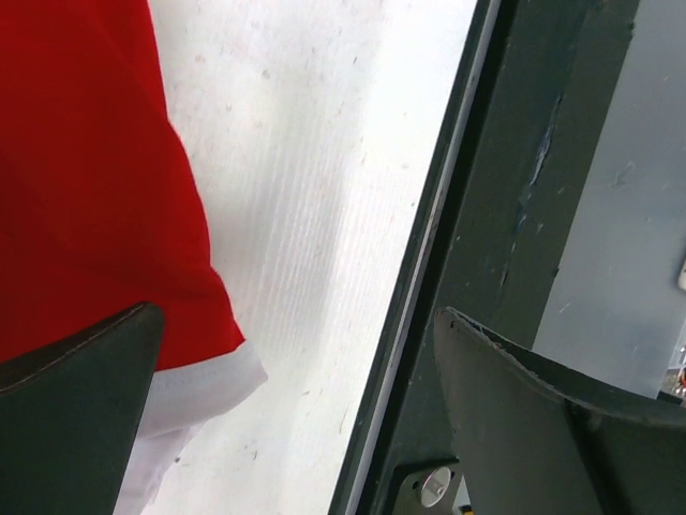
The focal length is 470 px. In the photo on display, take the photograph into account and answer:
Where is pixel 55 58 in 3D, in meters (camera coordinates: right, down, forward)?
(-0.078, -0.054, 0.121)

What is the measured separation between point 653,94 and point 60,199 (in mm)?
444

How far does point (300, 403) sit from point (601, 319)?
33.5 cm

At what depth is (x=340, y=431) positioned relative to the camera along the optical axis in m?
0.262

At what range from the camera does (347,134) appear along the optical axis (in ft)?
0.703

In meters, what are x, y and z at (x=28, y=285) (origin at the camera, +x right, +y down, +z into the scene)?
(-0.093, 0.008, 0.130)

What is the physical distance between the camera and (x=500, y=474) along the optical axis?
97 millimetres

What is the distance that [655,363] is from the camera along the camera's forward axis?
586 mm

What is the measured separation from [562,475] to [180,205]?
0.412ft

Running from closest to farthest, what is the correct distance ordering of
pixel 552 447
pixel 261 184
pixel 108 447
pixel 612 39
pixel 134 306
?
pixel 552 447 → pixel 108 447 → pixel 134 306 → pixel 261 184 → pixel 612 39

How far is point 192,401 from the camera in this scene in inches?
6.05

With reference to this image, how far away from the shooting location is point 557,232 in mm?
351

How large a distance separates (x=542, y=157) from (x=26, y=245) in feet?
0.977

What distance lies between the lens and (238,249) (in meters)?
0.193

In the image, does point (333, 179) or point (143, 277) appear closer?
point (143, 277)

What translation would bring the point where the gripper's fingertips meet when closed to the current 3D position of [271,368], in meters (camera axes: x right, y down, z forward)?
(-0.019, 0.034, 0.071)

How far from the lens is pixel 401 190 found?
0.245 m

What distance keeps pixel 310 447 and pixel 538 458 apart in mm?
189

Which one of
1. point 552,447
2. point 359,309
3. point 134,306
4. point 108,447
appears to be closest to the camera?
point 552,447

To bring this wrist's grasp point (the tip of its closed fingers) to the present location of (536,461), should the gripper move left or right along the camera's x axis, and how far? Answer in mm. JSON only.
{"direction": "right", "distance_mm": 49}

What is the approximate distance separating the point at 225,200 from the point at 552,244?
261 millimetres

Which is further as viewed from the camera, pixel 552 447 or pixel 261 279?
pixel 261 279

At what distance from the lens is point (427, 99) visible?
0.241m

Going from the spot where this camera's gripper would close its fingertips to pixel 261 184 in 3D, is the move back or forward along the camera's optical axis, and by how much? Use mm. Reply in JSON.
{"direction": "forward", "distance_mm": 44}

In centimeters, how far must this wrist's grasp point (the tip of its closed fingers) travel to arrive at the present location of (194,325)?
3.6

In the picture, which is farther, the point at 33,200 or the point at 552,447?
the point at 33,200

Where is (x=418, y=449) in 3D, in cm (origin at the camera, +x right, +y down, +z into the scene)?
(5.0, 12.9, 31.3)
